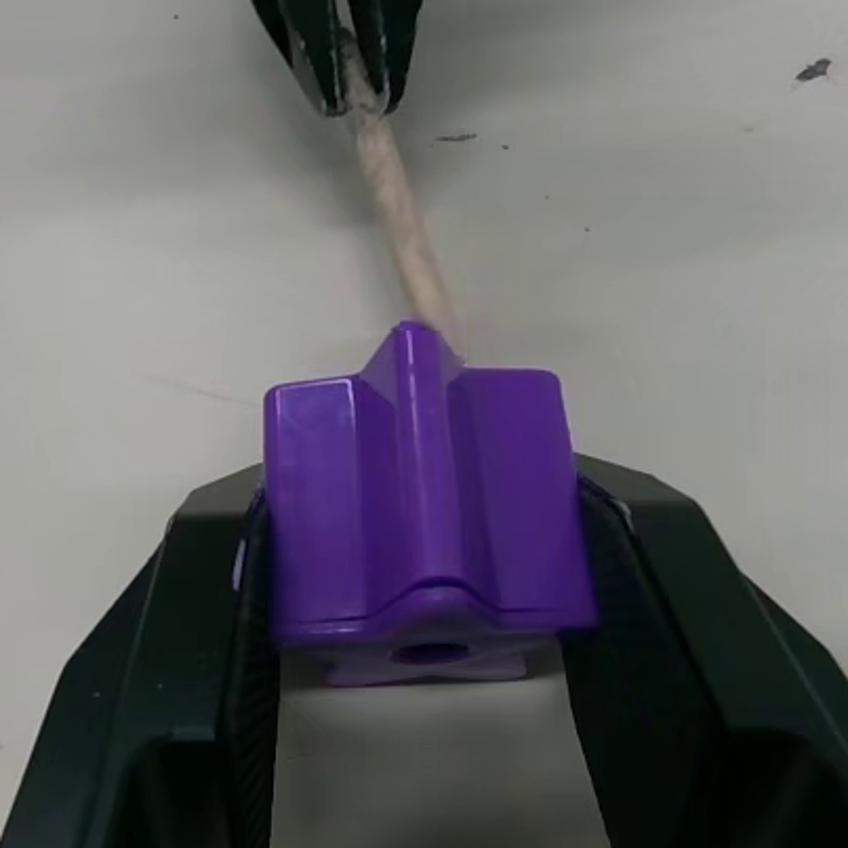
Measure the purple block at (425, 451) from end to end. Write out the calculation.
Real span ≈ 3.5 cm
Endpoints: (419, 324), (436, 675)
Span in pixels = √((436 − 419)² + (675 − 324)²) = 351 px
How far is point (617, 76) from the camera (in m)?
0.128
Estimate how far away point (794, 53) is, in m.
0.131
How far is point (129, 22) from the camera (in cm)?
13.9
